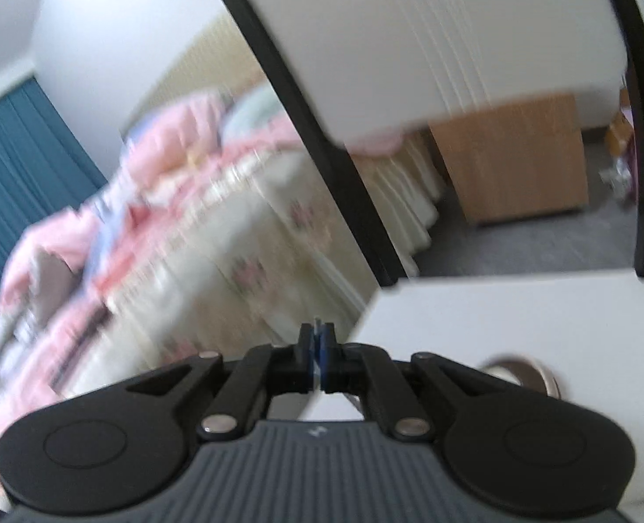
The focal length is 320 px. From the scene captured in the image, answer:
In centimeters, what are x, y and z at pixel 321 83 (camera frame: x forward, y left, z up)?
(27.8, -0.1, 16.7)

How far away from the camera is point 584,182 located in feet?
2.104

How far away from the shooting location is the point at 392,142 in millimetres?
802

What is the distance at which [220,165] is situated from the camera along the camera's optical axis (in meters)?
0.648

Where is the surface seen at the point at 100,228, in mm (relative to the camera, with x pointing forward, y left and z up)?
(669, 541, 79)

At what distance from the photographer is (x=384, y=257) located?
389 millimetres

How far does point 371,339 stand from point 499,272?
615mm

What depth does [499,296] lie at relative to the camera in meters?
0.296

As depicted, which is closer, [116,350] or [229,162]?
[116,350]

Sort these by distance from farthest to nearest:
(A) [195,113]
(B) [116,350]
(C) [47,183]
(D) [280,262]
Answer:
(C) [47,183] > (A) [195,113] > (D) [280,262] > (B) [116,350]

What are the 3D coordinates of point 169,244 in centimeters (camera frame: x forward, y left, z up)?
(45.6, 23.0, 2.5)

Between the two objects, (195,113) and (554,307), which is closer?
(554,307)

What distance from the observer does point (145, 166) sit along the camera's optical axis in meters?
0.837

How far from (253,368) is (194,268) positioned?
376mm

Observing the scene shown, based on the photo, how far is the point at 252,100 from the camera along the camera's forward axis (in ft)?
2.900

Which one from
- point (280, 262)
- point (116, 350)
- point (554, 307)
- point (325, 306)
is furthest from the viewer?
point (325, 306)

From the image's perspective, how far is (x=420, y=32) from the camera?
0.200 meters

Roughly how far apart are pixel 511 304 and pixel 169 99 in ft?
5.633

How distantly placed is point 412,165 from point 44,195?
282.4cm

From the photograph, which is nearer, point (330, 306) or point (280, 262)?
point (280, 262)

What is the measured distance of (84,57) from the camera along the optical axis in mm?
1478

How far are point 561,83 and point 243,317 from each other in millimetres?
448

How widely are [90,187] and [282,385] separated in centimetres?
309.4
